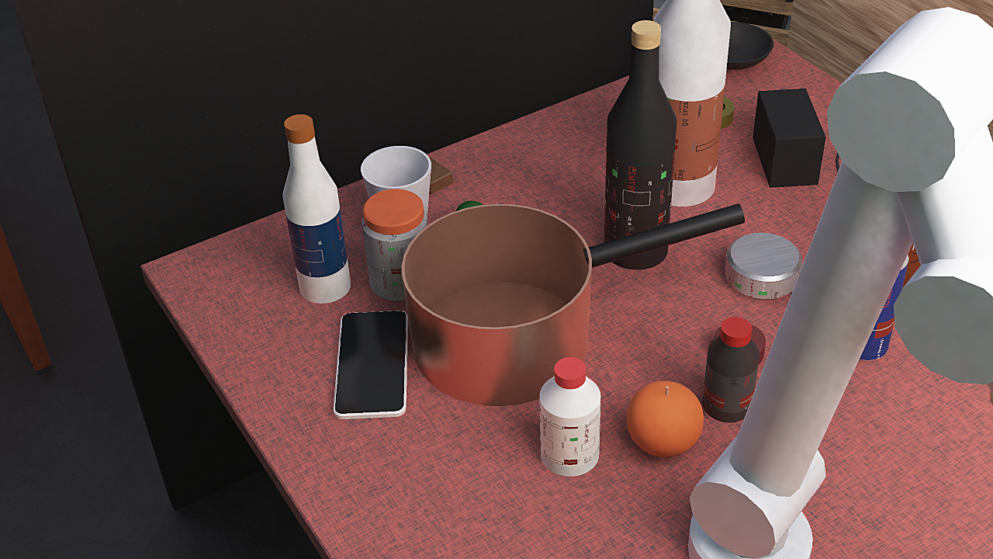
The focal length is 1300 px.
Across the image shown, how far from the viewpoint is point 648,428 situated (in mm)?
1271

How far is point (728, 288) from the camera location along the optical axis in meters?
1.497

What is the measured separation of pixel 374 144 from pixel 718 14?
0.694 m

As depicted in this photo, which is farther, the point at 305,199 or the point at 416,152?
the point at 416,152

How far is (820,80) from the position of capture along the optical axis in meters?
1.809

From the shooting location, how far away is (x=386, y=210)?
1442mm

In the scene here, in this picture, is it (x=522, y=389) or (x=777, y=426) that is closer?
(x=777, y=426)

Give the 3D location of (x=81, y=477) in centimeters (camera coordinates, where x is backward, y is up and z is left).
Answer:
(-227.2, -34.5, 72.4)

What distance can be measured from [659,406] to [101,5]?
0.877 metres

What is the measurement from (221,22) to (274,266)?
385 mm

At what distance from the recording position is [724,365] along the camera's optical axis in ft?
4.247

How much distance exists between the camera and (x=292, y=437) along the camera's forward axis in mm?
1349

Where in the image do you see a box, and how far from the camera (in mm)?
(788, 137), 1584 mm

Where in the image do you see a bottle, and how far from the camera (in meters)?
[569, 420], 1.243 meters

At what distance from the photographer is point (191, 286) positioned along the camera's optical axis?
1532mm

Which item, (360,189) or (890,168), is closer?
(890,168)

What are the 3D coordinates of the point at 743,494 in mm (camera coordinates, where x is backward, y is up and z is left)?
(-1100, -181, -208)

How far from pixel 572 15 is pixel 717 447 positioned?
0.955 metres

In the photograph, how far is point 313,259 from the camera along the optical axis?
4.781 feet
